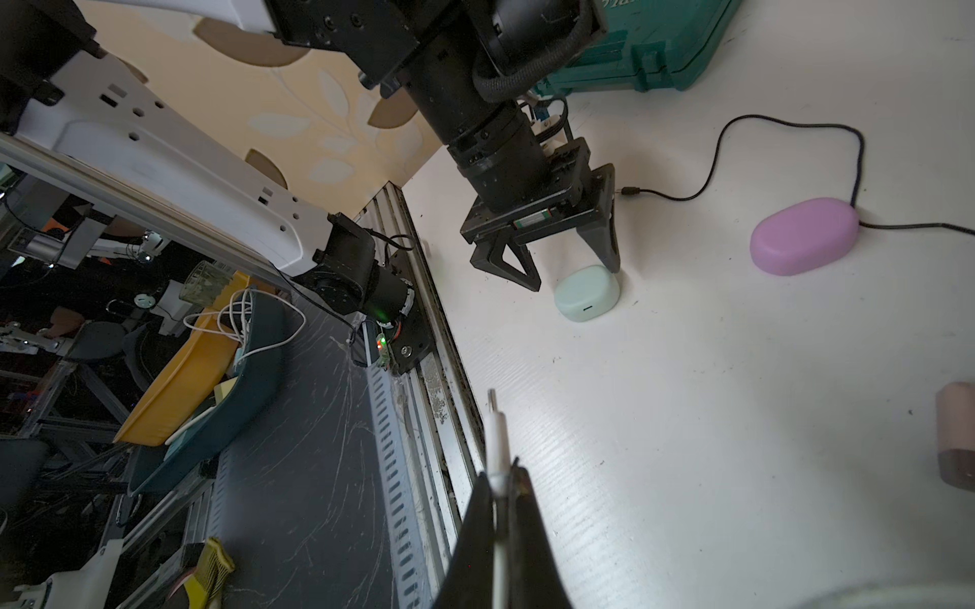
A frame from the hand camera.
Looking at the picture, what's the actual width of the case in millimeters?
Around 58 millimeters, I'd say.

